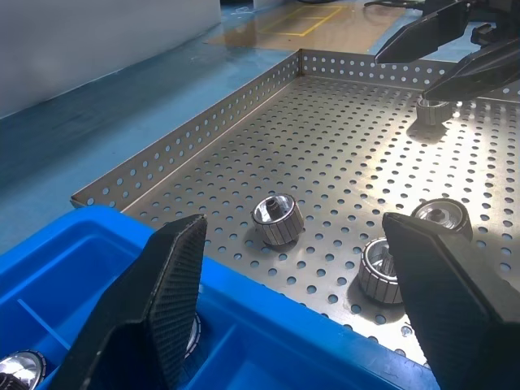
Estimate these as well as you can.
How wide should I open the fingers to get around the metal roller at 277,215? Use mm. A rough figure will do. approximately 35mm
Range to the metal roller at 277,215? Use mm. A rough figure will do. approximately 235mm
